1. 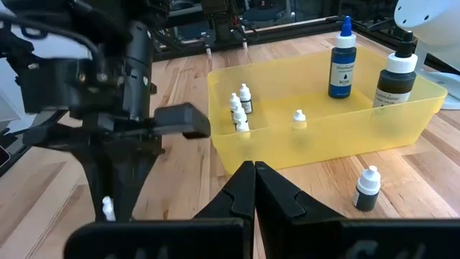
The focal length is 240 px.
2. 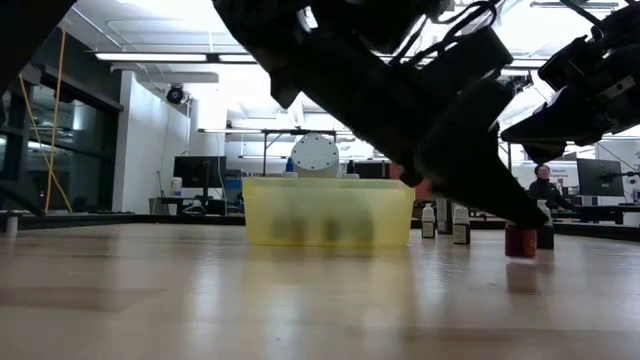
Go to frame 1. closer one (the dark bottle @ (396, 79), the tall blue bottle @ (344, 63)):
dark bottle
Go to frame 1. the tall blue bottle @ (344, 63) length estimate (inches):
4.7
